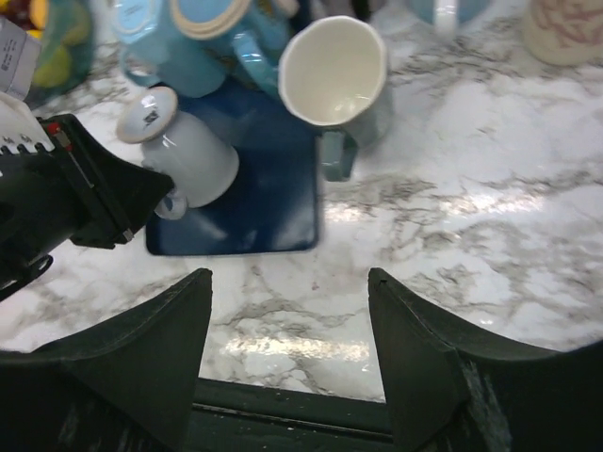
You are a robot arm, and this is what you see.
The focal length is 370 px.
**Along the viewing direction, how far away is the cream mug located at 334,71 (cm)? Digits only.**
29.9

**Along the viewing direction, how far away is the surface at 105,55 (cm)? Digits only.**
50.1

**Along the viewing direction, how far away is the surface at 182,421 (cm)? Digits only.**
11.2

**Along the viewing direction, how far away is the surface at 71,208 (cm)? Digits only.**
25.2

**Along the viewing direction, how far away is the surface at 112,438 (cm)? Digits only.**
7.3

